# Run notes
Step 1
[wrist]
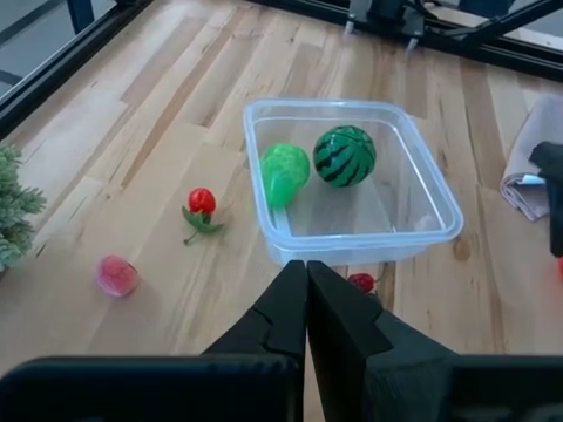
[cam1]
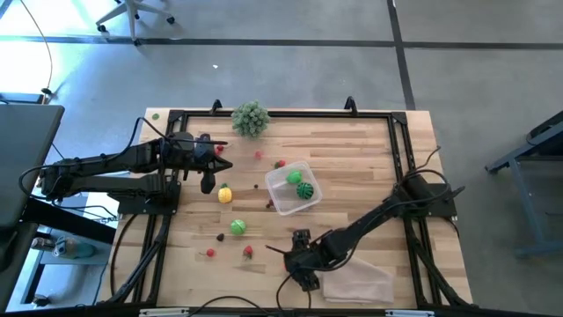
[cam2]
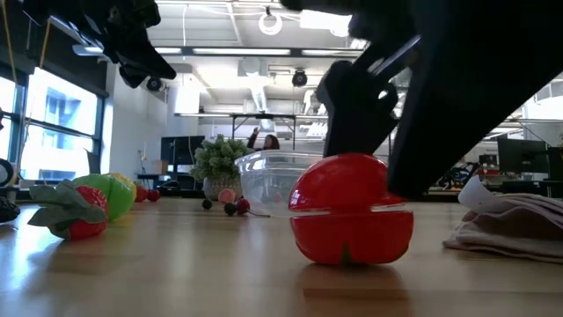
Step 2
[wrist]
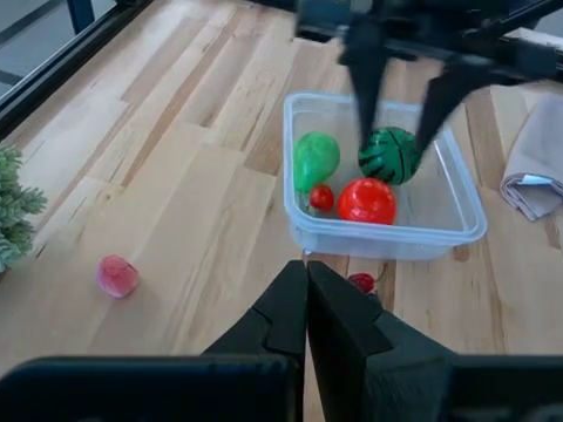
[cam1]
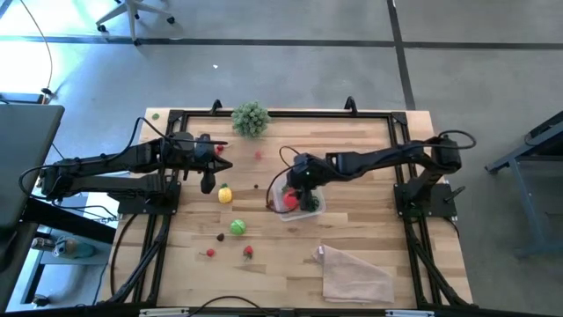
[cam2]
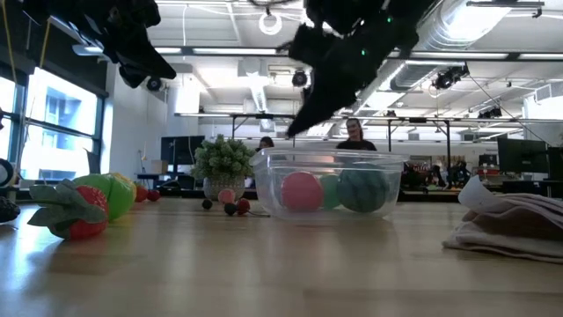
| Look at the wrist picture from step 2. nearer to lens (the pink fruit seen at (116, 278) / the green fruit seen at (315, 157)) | pink fruit |
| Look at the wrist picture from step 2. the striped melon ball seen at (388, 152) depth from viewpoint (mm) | 367 |
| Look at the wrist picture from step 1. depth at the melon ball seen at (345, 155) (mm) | 357 |
